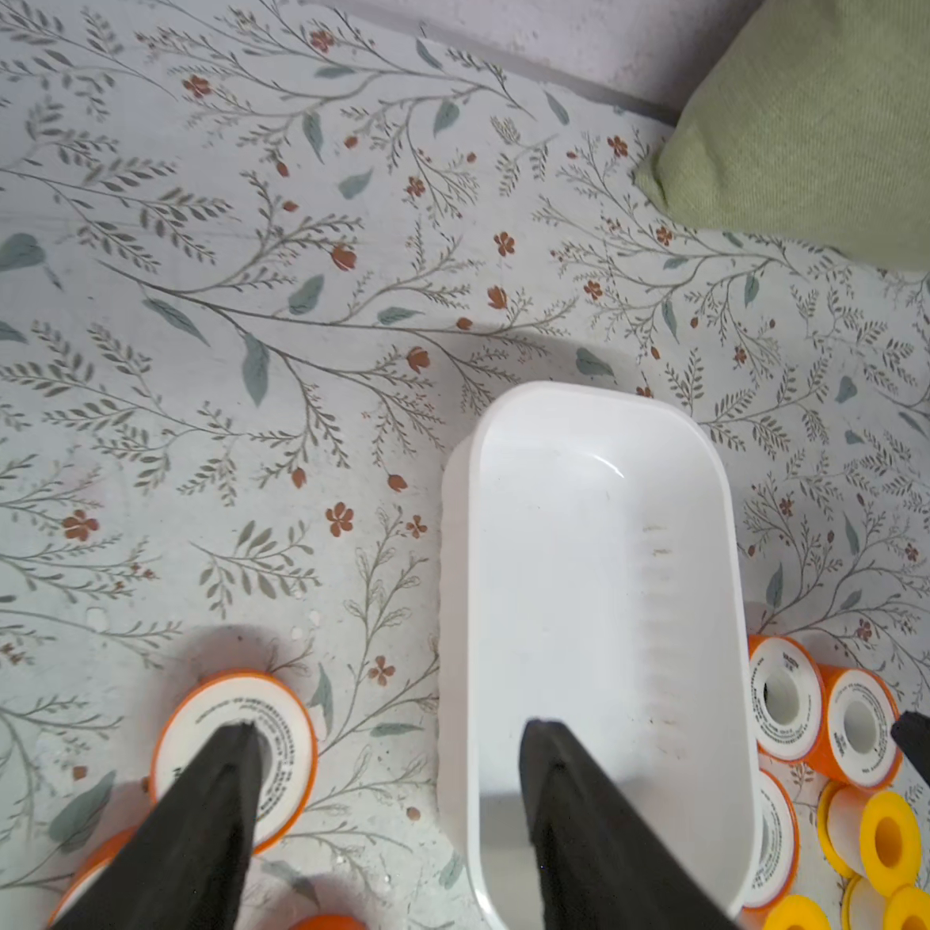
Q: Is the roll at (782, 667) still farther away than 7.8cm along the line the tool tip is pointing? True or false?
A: true
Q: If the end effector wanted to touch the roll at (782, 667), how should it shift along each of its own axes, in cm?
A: right 24.1cm / down 18.0cm / forward 18.1cm
